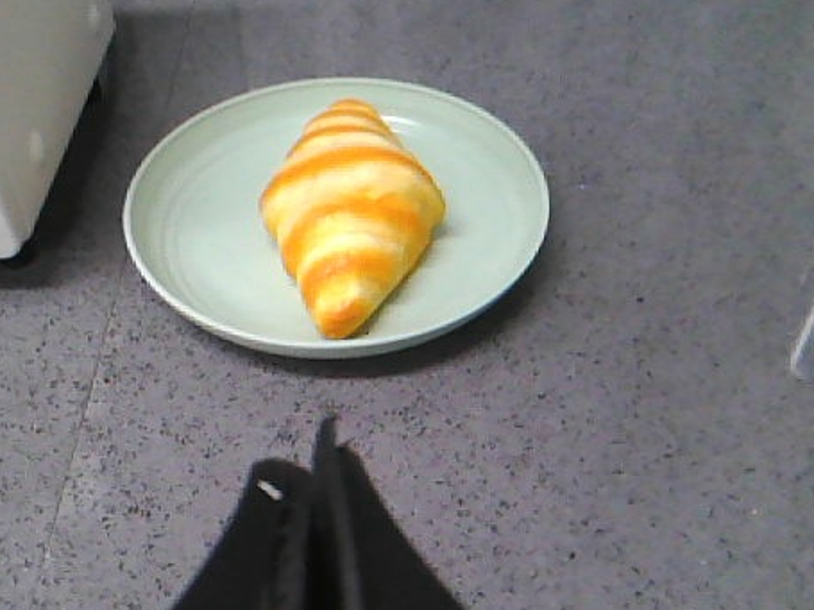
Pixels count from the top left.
Question: what's the side-to-side gap from the fingers to the bread
Answer: right 0.021m

Question: Does the TCP fall short of the bread after 0.39m along its heading?
Answer: no

